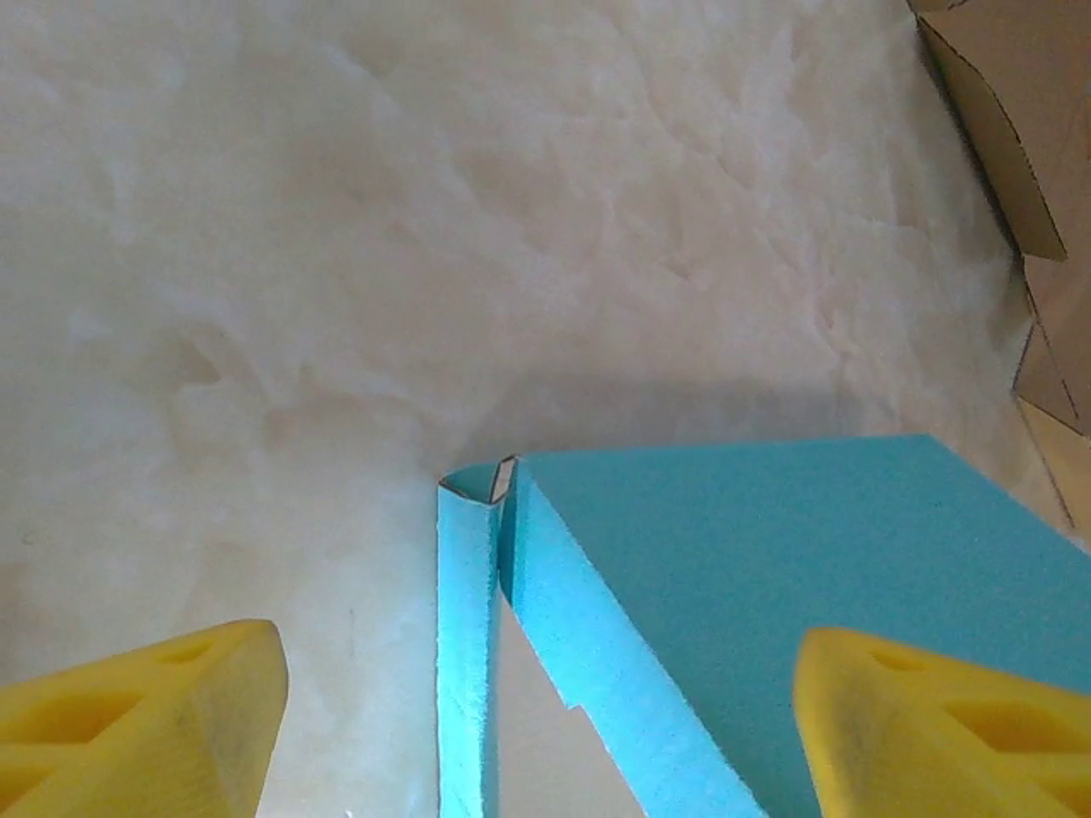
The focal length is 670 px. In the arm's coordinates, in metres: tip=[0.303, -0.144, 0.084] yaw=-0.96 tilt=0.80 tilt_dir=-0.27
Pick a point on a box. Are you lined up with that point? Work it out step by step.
Box: pixel (1013, 58)
Where the gripper would land if lowered straight down: (341, 571)
Offset right in the image: about 0.365 m
Offset up in the image: about 0.234 m
Image right, in the arm's axes = (cos(yaw), sin(yaw)) = (cos(-0.96), sin(-0.96)) = (0.574, -0.819)
Image up, in the arm's axes = (-sin(yaw), cos(yaw)) = (0.819, 0.574)
Move = offset right * image right + offset up * image up = 0.365 * (0.574, -0.819) + 0.234 * (0.819, 0.574) = (0.401, -0.165) m
New position = tip + move = (0.303, -0.144) + (0.401, -0.165) = (0.704, -0.309) m
Distance to move = sqrt(0.401^2 + (-0.165)^2) = 0.434 m
Lined up (within 0.02 m)? 0.434 >= 0.02, so no
